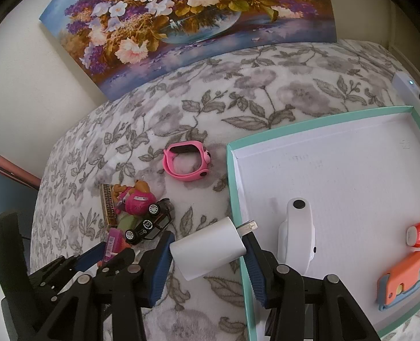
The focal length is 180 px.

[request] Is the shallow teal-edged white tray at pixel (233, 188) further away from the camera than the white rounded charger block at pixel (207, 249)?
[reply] yes
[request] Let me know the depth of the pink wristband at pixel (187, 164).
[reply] Estimated at 221mm.
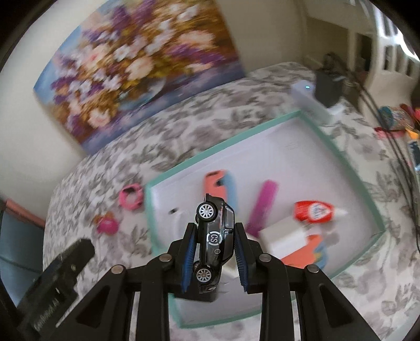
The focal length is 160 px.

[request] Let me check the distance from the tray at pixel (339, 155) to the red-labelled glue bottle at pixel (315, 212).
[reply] They're about 96mm apart.
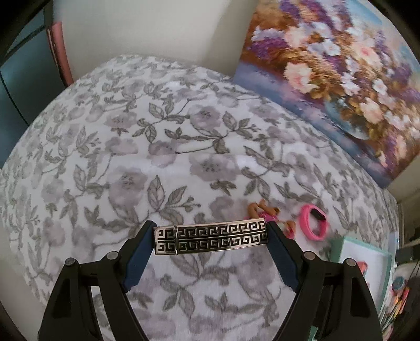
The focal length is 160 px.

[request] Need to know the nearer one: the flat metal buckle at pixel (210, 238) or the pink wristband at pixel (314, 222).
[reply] The flat metal buckle is the nearer one.
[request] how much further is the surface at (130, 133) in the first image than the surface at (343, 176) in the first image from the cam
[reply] By about 161mm.
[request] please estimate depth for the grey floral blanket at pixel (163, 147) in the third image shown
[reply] Somewhere near 250mm.
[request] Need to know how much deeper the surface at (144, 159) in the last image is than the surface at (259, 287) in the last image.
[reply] 61mm behind.
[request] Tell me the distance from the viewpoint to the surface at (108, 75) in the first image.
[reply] 349mm.
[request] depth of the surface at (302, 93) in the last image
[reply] It's about 294mm away.
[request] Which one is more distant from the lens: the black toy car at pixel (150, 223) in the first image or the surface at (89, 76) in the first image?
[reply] The surface at (89, 76) in the first image is further.
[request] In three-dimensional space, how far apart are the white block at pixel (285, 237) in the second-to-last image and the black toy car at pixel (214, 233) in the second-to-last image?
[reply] It comes to 87mm.
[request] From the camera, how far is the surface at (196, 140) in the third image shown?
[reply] I'd estimate 262mm.
